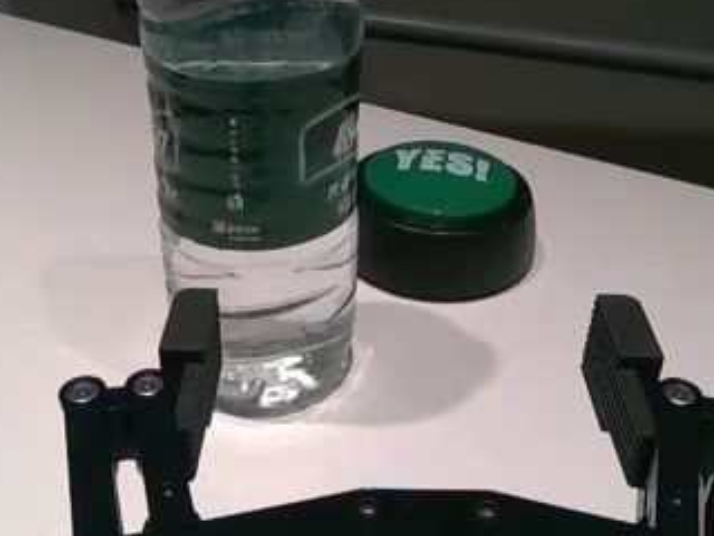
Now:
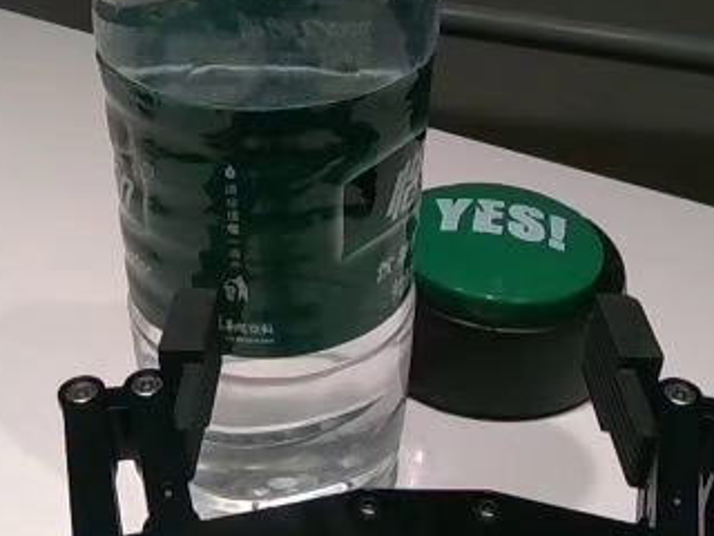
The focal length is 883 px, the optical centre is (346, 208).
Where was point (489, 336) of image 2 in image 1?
[430, 238]
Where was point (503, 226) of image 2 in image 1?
[442, 166]
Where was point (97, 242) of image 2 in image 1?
[140, 193]
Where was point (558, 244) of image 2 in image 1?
[482, 178]
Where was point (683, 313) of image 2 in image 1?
[584, 236]
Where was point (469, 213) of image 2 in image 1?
[419, 158]
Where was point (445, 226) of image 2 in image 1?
[401, 167]
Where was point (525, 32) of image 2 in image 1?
[489, 39]
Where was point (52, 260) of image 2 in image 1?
[107, 205]
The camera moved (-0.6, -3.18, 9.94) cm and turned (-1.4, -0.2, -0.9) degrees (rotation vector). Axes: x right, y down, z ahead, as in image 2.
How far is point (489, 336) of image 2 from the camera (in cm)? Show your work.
Match in image 1: (430, 238)
Lens distortion: small
Corrected for the turn = (430, 238) rotated by (1.4, 0.2, 0.9) degrees = (433, 218)
Parallax in y = 218 - 336 = -118 px
Pixels from centre = 218 - 208 = 10 px
Depth = (focal length * move down - pixels from centre * move ahead) / parallax = (883 * (-3.18) - 10 * 9.94) / (-118) = (-2807.94 - 99.4) / (-118) = -2907.34 / (-118) = 24.6 cm
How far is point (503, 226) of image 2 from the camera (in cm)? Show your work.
Match in image 1: (442, 166)
Lens distortion: small
Corrected for the turn = (442, 166) rotated by (1.4, 0.2, 0.9) degrees = (446, 146)
Parallax in y = 146 - 226 = -80 px
Pixels from centre = 146 - 208 = -62 px
Depth = (focal length * move down - pixels from centre * move ahead) / parallax = (883 * (-3.18) - (-62) * 9.94) / (-80) = (-2807.94 - (-616.28)) / (-80) = -2191.66 / (-80) = 27.4 cm
